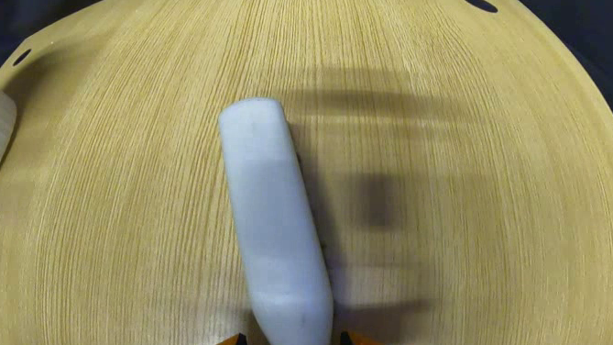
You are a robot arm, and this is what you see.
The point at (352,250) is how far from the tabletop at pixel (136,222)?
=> 14 cm.
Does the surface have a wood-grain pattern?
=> Yes, it does.
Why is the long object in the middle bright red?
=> It isn't red; it's white or pale grey.
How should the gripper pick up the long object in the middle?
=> Close the fingers across its narrow sides and lift it gently.
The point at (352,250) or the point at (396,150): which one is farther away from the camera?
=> The point at (396,150).
